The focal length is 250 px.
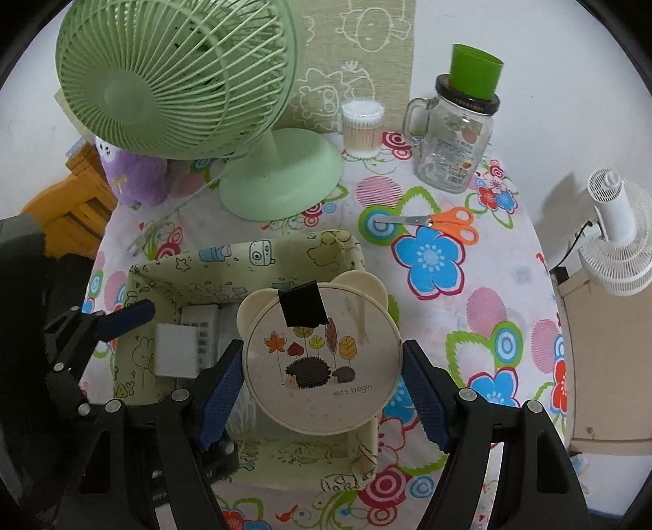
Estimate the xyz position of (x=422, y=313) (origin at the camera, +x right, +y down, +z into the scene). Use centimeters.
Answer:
(9.6, 3.4, 23.0)

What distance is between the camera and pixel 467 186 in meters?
0.263

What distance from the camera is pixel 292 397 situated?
10.3cm

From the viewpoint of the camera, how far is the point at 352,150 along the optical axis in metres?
0.312

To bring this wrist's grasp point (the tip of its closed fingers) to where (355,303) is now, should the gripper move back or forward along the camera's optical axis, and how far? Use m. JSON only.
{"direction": "back", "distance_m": 0.022}

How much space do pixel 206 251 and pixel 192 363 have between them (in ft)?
0.310

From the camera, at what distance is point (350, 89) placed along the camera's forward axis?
284 millimetres

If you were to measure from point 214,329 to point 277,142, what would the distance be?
0.262 metres

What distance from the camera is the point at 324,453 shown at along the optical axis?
14.6 centimetres

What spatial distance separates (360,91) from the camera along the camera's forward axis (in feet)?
0.937

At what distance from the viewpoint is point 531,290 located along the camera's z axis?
0.222 m

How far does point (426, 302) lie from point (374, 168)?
190 millimetres

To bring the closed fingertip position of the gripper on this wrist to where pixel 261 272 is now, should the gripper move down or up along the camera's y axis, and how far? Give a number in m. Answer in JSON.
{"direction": "up", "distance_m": 0.041}

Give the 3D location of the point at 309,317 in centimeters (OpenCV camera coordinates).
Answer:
(-0.6, 1.6, 10.5)

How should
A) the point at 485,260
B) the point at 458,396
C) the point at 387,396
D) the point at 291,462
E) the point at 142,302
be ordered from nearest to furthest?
the point at 458,396
the point at 387,396
the point at 291,462
the point at 142,302
the point at 485,260

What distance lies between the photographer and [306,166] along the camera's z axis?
0.292 meters

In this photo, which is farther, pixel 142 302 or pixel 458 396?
pixel 142 302

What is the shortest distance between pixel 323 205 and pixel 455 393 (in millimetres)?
259

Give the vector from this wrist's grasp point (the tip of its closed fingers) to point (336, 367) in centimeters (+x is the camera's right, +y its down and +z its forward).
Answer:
(0.4, 0.2, -2.4)

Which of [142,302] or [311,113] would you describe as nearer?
[142,302]

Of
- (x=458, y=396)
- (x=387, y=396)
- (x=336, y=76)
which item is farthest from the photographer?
(x=336, y=76)

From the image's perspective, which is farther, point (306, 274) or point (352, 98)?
point (352, 98)

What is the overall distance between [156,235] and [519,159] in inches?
26.69

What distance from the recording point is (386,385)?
10.7cm

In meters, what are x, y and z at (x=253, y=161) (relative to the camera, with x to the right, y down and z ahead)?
(-0.089, -0.149, 0.283)

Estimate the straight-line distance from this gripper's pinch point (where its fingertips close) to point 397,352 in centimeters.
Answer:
3.9

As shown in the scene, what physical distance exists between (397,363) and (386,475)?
0.158 meters
